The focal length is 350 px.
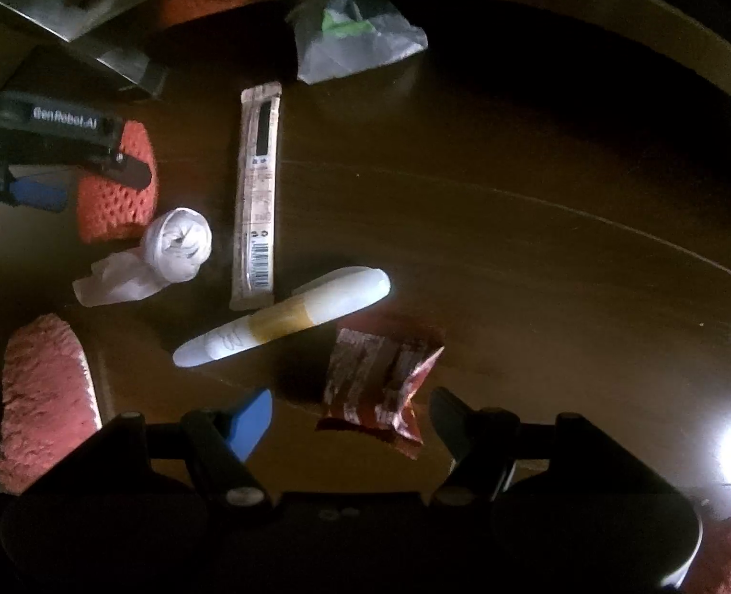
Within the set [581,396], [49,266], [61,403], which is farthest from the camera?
[49,266]

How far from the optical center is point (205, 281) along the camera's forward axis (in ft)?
0.69

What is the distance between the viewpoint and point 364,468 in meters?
0.18

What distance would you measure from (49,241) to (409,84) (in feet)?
1.25

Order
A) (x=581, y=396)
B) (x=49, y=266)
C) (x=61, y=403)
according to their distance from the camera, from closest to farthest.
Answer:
(x=581, y=396)
(x=61, y=403)
(x=49, y=266)

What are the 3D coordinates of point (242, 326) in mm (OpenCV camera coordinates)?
(-68, 16, 189)

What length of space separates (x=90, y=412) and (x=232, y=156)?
0.23m

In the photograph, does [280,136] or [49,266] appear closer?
[280,136]

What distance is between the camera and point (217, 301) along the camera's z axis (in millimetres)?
209

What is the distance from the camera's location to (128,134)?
0.19m

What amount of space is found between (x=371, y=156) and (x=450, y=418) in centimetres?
15.0

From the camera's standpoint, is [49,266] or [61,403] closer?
[61,403]

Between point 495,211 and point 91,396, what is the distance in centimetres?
32.1

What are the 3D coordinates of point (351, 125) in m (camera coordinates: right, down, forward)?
(-0.007, -0.104, 0.198)

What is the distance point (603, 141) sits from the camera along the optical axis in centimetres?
16.3

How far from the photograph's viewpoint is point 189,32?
238mm

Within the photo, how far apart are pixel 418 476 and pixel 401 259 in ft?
0.40

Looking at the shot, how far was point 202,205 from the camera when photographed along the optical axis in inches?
8.52

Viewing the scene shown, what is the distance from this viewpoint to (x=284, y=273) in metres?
0.20

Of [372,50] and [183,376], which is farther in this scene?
[183,376]

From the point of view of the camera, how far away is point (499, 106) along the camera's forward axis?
17.9cm

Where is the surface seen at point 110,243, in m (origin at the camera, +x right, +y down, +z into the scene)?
(-0.212, -0.047, 0.239)
